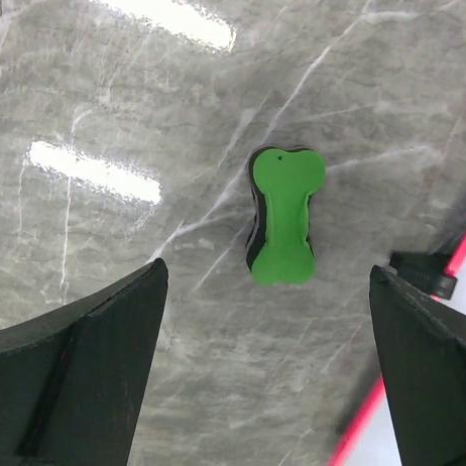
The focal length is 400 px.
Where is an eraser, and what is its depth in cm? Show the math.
Location: (283, 216)
Edge pixels: (285, 149), (285, 282)
Size in the image = 282 − 149 = 133 px
Actual size ≈ 7.2 cm
Depth = focal length × actual size / size in the image = 400 × 7.2 / 133 = 21.7 cm
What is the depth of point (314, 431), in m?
0.28
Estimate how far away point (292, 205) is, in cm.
20.1
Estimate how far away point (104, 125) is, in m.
0.20
